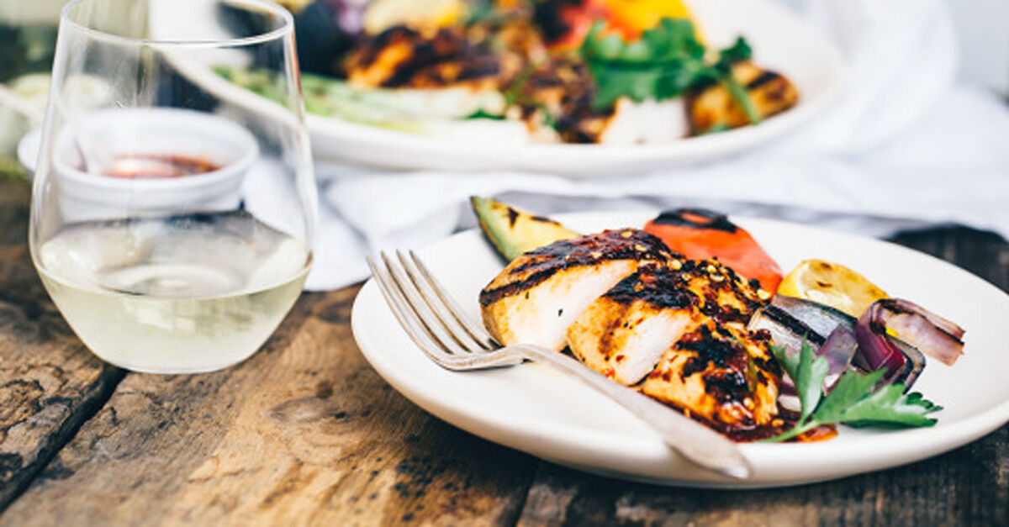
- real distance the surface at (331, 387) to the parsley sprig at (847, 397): 24.0 cm.
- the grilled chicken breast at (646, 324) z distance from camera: 70.6 cm.
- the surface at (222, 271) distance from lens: 78.2 cm.
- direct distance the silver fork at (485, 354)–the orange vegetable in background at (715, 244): 15.5 cm.
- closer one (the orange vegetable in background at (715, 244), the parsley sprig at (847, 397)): The parsley sprig.
